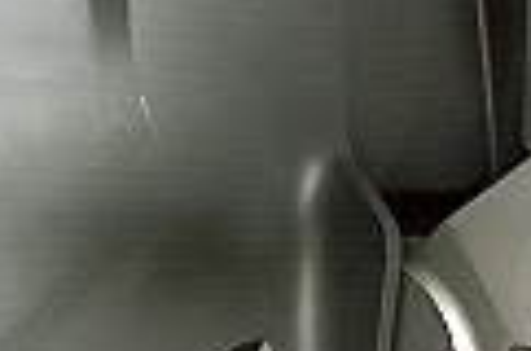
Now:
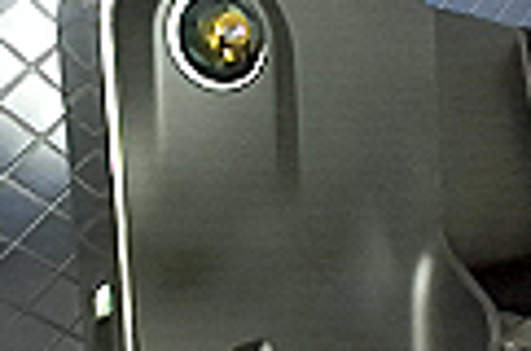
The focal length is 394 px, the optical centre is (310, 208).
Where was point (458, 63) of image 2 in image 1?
out of view
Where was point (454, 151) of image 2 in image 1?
[377, 53]
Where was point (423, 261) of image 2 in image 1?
[314, 166]
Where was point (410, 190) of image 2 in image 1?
[302, 79]
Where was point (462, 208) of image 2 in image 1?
[386, 122]
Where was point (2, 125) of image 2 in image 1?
out of view
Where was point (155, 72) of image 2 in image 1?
out of view
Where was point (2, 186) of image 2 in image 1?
out of view
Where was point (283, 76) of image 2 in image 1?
out of view
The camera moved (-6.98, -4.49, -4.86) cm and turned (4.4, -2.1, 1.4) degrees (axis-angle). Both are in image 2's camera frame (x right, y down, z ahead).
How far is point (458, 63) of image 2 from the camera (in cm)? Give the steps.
Same point in image 1: out of view, so can't triangulate
Estimated depth: about 36.5 cm
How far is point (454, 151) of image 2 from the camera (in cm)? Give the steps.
Same point in image 1: (377, 53)
Lens distortion: small
With the camera's turn undone = (377, 53) rotated by (-4.4, 2.1, -1.4) degrees = (387, 84)
Parallax in x = 387 - 454 = -67 px
Pixels from centre = 387 - 310 = 77 px
Depth = (focal length * move right - pixels from centre * move ahead) / parallax = (394 * (-6.98) - 77 * (-4.86)) / (-67) = (-2750.12 - (-374.22)) / (-67) = -2375.9 / (-67) = 35.5 cm
